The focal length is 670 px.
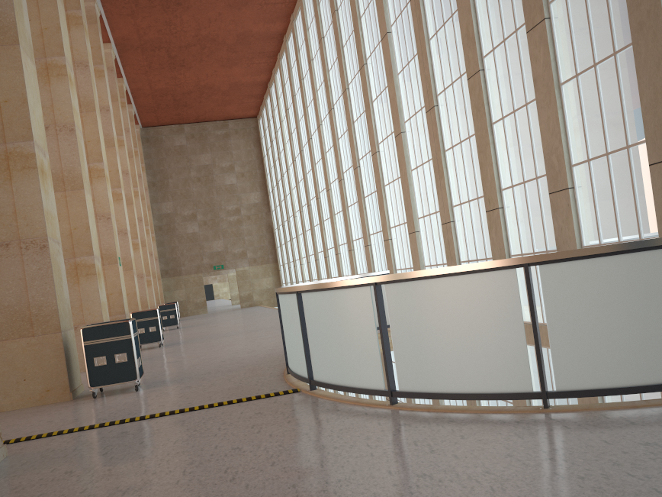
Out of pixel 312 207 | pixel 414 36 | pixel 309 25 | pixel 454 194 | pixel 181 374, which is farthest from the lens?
pixel 312 207

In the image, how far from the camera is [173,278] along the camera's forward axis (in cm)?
6116

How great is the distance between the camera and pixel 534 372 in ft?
54.2

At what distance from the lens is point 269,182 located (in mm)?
61872

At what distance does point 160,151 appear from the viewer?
61.7m

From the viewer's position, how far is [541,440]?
6394 mm

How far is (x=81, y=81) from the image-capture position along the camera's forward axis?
2770cm

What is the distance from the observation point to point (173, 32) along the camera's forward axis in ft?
133

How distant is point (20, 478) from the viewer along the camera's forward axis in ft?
26.2

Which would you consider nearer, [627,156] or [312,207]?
[627,156]

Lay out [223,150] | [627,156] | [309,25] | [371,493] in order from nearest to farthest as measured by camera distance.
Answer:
[371,493] < [627,156] < [309,25] < [223,150]

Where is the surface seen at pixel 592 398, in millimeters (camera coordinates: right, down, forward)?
(5446, 3115, 13839)

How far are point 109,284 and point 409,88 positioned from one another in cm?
1420

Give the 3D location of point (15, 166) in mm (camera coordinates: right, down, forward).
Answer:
(-6688, -1723, 14553)

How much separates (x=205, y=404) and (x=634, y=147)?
8.70 metres

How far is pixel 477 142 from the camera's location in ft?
58.2

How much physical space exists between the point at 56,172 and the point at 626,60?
16.4m

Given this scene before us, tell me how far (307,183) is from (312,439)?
35868mm

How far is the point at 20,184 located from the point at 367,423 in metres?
10.1

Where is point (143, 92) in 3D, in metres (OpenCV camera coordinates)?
(-13.99, -11.61, 51.35)

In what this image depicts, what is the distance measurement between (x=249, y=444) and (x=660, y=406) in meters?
4.62

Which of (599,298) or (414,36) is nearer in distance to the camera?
(599,298)

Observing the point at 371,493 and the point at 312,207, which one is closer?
the point at 371,493
